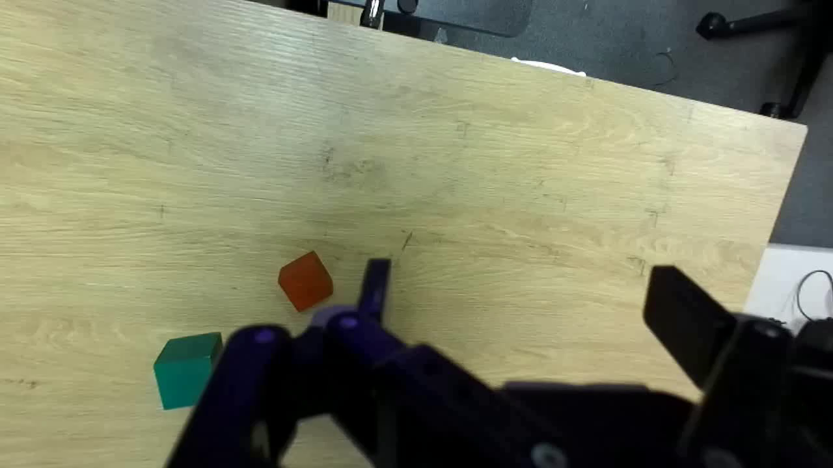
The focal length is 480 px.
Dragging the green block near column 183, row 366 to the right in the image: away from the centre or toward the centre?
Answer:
Toward the centre.
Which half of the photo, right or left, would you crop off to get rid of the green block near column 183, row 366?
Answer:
Left.
